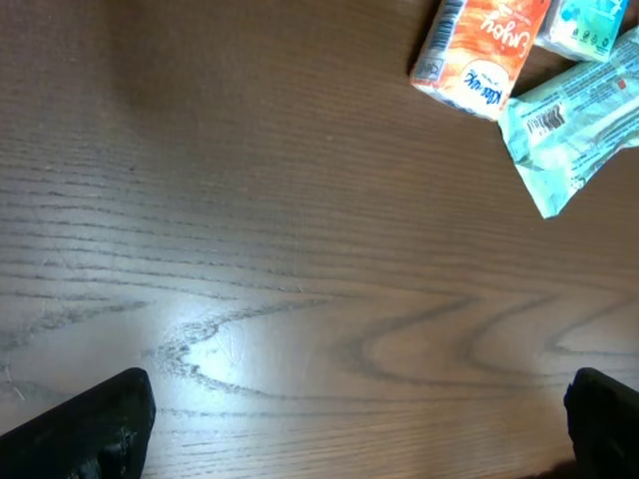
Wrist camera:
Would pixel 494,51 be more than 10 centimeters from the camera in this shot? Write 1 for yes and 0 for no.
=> 1
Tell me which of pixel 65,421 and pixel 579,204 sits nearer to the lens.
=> pixel 65,421
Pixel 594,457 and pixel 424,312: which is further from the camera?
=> pixel 424,312
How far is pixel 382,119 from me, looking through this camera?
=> 24.4 centimeters
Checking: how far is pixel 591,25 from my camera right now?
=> 23.0 centimeters
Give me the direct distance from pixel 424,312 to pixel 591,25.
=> 20.2 centimeters
